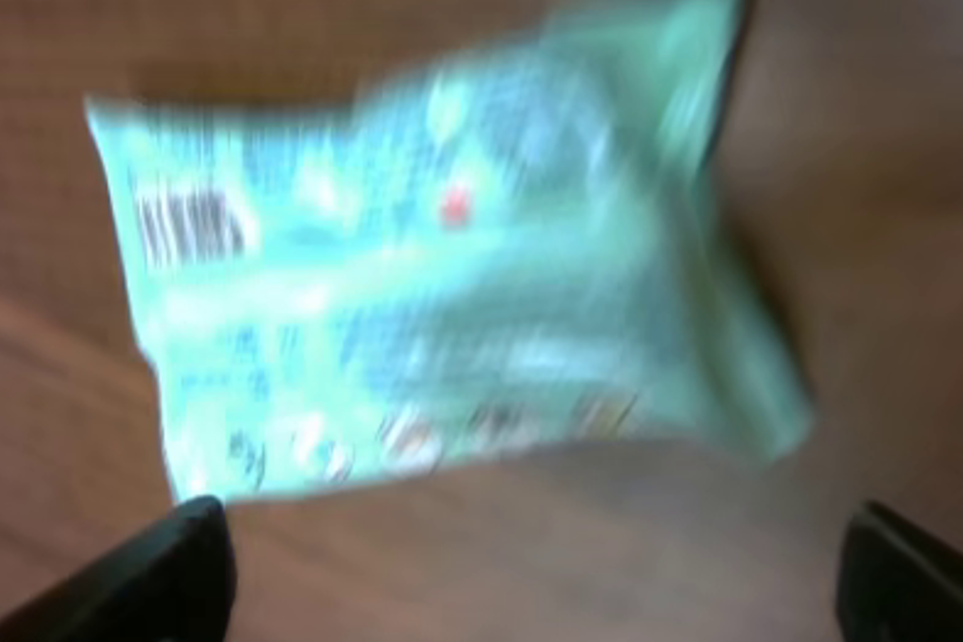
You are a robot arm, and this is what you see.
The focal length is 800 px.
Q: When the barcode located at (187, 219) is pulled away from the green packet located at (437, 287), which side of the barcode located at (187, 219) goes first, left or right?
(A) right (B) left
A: B
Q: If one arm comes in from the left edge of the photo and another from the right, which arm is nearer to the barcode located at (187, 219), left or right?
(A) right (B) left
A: B
